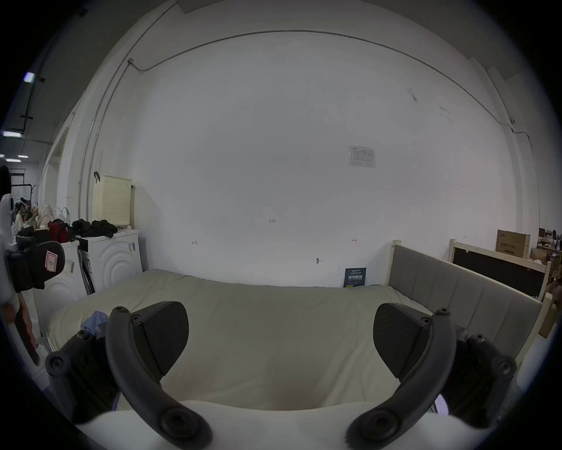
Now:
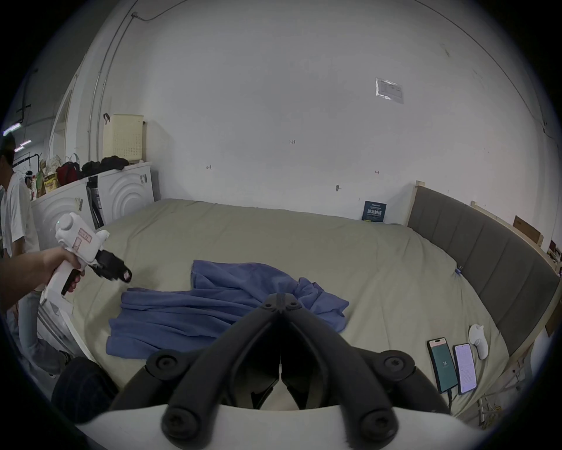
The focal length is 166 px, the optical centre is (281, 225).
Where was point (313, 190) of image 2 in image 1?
[295, 264]
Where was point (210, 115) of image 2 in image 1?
[195, 190]
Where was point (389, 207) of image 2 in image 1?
[369, 270]
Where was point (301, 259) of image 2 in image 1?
[286, 342]
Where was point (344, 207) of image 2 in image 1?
[326, 276]
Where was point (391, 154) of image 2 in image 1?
[367, 220]
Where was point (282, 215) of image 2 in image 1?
[267, 292]
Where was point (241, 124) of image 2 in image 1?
[224, 202]
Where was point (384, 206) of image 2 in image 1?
[364, 269]
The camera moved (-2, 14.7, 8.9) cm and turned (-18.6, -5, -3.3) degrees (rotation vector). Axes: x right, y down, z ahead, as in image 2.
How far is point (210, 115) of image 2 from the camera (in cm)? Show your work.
In image 1: (195, 190)
Lens distortion: too large to triangulate
Estimated depth ≈ 102.9 cm
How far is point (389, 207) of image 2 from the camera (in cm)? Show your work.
In image 1: (369, 270)
Lens distortion: too large to triangulate
Estimated depth ≈ 107.0 cm
